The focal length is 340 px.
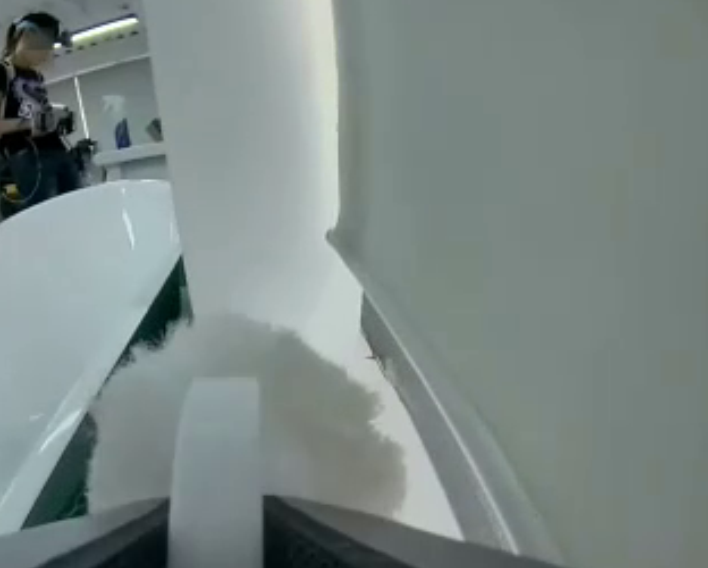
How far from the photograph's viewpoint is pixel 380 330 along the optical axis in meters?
0.51

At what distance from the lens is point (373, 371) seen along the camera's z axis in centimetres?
48.3

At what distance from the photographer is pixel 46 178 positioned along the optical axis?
1.07 metres

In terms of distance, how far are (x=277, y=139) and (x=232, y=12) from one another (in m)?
0.13

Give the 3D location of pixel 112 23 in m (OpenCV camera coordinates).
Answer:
(-2.554, -3.299, 2.974)

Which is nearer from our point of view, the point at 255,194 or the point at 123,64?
the point at 255,194

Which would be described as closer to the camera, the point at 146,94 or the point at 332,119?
the point at 332,119

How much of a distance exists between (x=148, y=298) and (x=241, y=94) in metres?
0.26

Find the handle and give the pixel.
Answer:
(214, 507)

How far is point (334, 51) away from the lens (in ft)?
1.00

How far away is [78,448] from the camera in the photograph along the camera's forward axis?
20.0 cm

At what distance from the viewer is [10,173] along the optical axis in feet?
3.12

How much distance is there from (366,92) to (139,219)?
29.41 inches

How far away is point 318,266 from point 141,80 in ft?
18.87

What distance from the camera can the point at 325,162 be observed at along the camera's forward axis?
0.35 metres

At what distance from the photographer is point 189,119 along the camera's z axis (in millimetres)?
298

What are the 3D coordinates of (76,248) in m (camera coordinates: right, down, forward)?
(-0.699, -0.113, 0.692)

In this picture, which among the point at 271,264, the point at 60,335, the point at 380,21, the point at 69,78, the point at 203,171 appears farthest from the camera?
the point at 69,78
